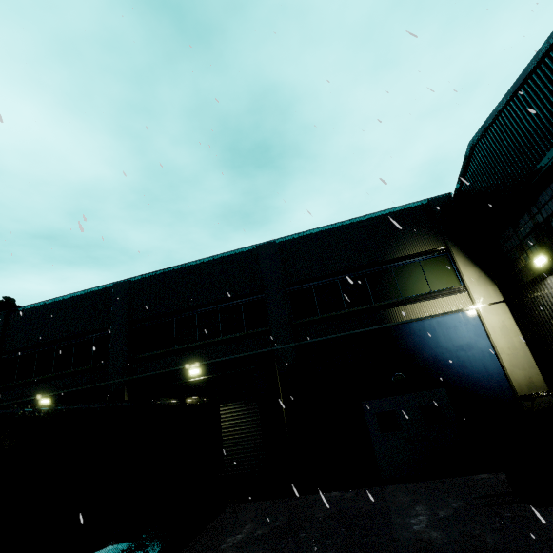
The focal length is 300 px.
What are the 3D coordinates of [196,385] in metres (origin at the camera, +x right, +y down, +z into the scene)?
(-3.58, 4.81, 13.62)

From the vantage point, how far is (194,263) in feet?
50.3

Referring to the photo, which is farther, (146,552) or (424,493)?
(424,493)

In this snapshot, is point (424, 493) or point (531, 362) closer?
point (424, 493)

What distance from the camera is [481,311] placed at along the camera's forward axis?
38.4 feet

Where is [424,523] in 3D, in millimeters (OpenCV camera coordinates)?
(3392, 5697, 7329)

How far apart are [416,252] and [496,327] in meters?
3.95

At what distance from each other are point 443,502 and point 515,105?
11197 millimetres

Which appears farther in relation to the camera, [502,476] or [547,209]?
[502,476]

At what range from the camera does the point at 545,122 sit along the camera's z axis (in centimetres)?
802

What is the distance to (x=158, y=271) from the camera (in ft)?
50.9

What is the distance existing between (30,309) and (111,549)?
1348 cm

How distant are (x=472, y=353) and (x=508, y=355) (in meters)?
1.06

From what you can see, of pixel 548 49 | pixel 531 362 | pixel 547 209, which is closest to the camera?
pixel 548 49

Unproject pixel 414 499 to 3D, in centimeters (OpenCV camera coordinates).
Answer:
(387, 626, 891)

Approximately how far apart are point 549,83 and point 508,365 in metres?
8.63

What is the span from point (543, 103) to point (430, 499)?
1094 centimetres

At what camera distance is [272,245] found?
14576mm

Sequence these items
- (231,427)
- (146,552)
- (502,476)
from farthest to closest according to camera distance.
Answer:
(231,427) → (502,476) → (146,552)

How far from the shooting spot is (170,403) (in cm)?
913

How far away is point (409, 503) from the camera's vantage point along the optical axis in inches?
340

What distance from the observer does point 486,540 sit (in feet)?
20.4

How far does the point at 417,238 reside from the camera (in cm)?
1336
